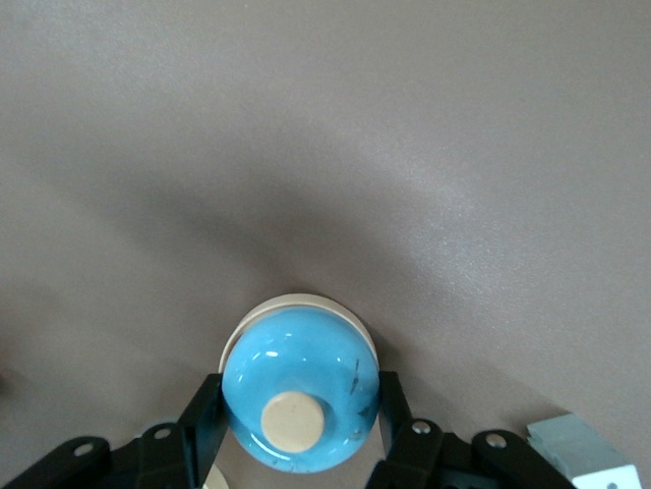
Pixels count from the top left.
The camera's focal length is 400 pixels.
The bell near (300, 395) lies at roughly 4.8 inches from the camera.
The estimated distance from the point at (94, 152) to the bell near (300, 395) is 5.3 inches.
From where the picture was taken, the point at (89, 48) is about 6.5 inches away.
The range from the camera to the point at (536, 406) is 6.4 inches.
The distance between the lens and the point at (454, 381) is 6.4 inches.
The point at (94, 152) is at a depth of 6.6 inches.
